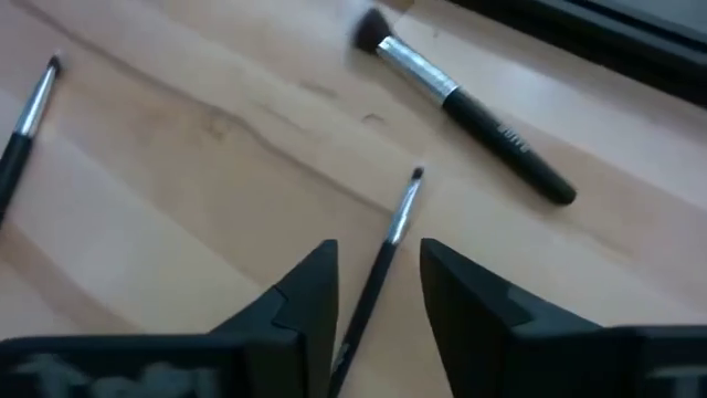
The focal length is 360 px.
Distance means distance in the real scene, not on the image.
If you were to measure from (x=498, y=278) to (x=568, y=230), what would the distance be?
0.09 meters

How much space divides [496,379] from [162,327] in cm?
13.0

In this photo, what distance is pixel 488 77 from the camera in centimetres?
18.3

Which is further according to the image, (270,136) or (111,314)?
(270,136)

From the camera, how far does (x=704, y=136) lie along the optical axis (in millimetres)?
163

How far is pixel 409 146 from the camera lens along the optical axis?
0.17 m

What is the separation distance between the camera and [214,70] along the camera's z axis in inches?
7.65

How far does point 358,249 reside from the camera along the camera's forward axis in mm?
151

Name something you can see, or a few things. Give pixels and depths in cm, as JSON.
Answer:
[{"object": "thin brush", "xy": [386, 254], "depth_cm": 14.7}, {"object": "thicker brush", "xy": [475, 111], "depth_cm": 16.4}]

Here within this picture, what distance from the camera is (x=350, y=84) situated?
0.18m

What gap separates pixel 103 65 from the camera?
200 mm

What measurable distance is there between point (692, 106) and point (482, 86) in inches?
3.86

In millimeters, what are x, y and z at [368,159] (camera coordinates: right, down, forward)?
(8, -17, 168)

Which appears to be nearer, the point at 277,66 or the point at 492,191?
the point at 492,191

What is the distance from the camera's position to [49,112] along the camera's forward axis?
189 millimetres

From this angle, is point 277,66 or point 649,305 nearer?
point 649,305

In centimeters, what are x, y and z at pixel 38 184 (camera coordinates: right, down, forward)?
(-15.1, -0.6, 17.2)

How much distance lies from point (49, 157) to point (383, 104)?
0.17 meters
